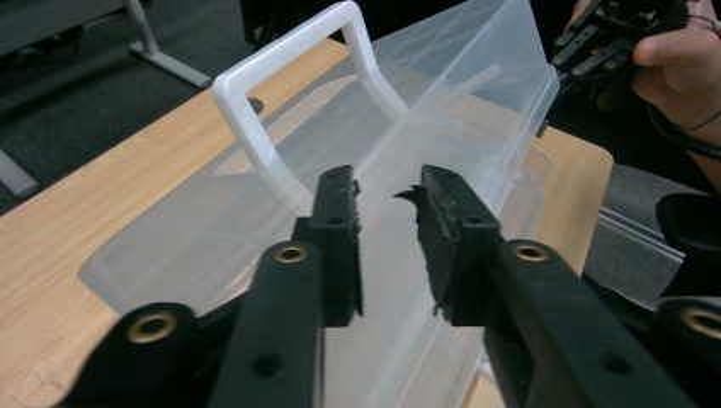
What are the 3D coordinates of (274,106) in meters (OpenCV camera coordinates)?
(-0.135, -0.154, 0.581)

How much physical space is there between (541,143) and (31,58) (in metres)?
2.173

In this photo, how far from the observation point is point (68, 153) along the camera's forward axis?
1352 mm

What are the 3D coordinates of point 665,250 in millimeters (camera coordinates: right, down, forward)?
(1027, 157, 1231)

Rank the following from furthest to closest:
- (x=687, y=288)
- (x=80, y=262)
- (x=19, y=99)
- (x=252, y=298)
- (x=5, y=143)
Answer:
1. (x=19, y=99)
2. (x=5, y=143)
3. (x=687, y=288)
4. (x=80, y=262)
5. (x=252, y=298)

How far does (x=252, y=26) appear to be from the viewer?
164.5 centimetres

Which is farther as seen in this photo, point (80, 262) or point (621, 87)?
point (80, 262)

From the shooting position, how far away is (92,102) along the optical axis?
5.014ft

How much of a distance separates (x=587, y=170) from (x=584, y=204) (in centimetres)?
6.9

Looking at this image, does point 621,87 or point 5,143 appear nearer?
point 621,87

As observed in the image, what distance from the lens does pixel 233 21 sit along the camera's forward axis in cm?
201.4

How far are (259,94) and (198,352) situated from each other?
1.940ft

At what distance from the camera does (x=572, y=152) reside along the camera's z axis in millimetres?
552

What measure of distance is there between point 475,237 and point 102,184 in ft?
1.720

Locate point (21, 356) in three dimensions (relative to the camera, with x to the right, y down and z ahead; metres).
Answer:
(-0.314, 0.141, 0.340)

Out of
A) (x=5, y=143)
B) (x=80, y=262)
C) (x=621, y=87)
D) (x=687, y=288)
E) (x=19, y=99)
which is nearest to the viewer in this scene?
(x=621, y=87)

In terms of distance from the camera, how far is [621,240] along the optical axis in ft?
4.173

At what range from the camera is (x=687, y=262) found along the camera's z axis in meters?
0.463

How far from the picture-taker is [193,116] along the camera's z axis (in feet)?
1.827

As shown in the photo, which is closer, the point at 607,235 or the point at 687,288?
the point at 687,288

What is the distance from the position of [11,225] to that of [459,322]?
54.2 centimetres

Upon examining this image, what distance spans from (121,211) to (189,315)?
0.461 meters

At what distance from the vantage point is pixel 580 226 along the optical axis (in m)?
0.467
